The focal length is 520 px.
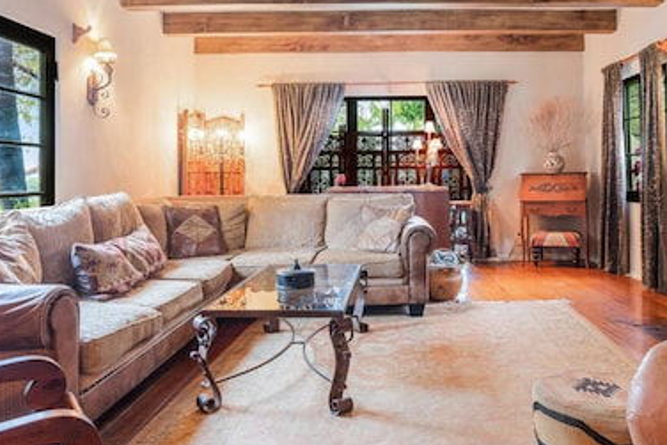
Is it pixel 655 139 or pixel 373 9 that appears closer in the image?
pixel 655 139

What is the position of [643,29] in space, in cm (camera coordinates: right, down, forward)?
(299, -186, 464)

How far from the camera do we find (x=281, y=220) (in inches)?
182

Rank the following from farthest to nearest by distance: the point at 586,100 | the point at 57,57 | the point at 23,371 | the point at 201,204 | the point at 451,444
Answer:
the point at 586,100
the point at 201,204
the point at 57,57
the point at 451,444
the point at 23,371

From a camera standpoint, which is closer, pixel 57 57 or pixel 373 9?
pixel 57 57

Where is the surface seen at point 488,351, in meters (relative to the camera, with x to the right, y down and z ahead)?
(0.93, 0.76, 3.12)

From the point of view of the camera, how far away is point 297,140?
6478mm

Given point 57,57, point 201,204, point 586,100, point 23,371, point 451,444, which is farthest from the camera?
point 586,100

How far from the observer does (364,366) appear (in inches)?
118

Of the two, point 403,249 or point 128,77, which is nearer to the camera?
point 403,249

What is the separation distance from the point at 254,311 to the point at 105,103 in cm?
283

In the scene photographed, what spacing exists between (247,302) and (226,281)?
1.26m

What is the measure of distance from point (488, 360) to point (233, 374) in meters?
1.41

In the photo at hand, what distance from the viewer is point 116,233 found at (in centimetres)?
363

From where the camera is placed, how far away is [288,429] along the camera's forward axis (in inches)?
90.9

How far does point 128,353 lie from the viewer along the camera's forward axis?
2517 millimetres

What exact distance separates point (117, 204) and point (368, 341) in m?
1.96

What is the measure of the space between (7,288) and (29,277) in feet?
1.93

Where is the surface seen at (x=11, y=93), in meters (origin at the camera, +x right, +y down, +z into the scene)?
(-1.99, -0.82, 3.44)

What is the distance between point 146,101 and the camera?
521 cm

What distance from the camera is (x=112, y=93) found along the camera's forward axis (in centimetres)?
453

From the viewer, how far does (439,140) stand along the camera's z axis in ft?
21.1

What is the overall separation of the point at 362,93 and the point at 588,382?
5.19 m
